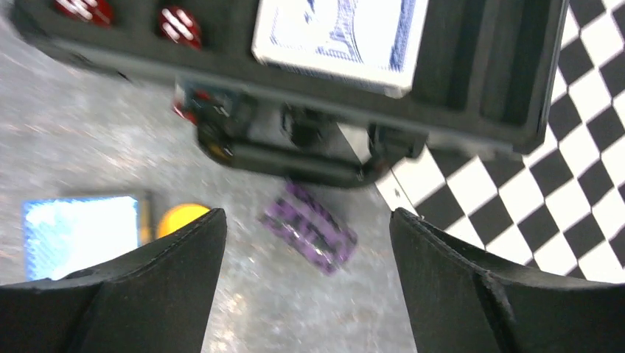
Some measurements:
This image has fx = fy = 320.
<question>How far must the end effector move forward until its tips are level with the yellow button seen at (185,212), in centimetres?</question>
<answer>approximately 4.7 cm</answer>
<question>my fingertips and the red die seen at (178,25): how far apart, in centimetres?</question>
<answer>approximately 13.0 cm</answer>
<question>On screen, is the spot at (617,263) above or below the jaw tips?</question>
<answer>below</answer>
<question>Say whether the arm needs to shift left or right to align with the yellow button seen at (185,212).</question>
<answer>left</answer>
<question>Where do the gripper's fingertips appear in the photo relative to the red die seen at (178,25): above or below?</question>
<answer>below</answer>
